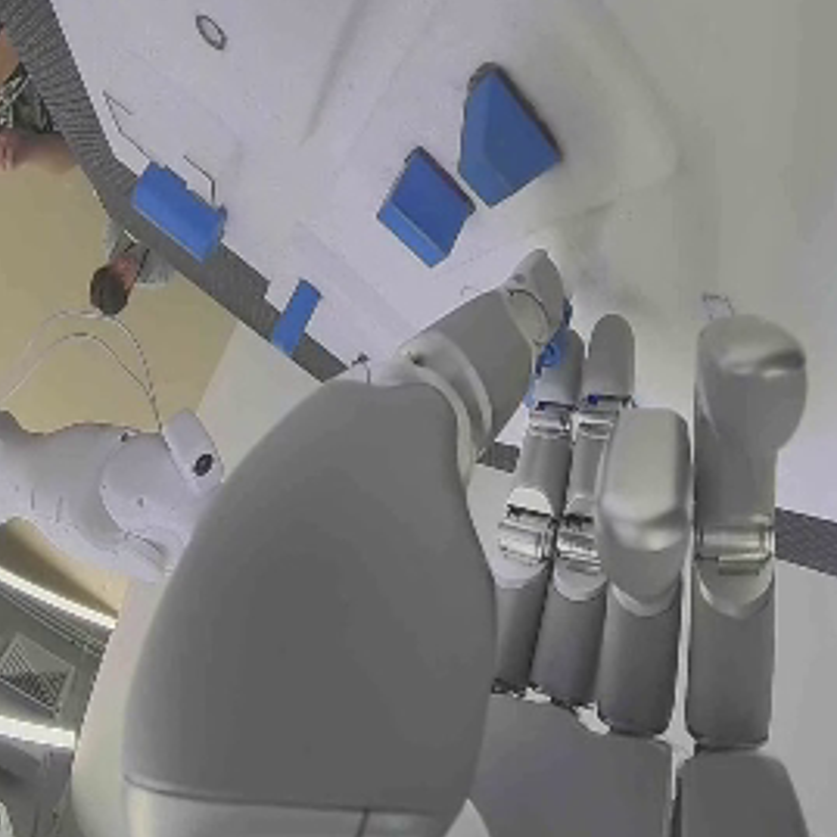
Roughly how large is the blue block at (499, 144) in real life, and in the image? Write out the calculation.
Actual size ≈ 2.0 cm
Opposite edges: (467, 96), (524, 182)
Apparent size = √((524 − 467)² + (182 − 96)²) = 103 px
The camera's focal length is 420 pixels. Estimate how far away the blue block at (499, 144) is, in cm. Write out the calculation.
Depth = focal length × actual size ÷ apparent size = 420 × 2.0 ÷ 103 = 8.2 cm
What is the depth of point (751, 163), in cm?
6.7
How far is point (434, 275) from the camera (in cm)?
17.7
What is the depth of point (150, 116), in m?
0.142
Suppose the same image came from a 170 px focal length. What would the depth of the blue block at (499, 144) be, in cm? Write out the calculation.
Depth = focal length × actual size ÷ apparent size = 170 × 2.0 ÷ 103 = 3.3 cm
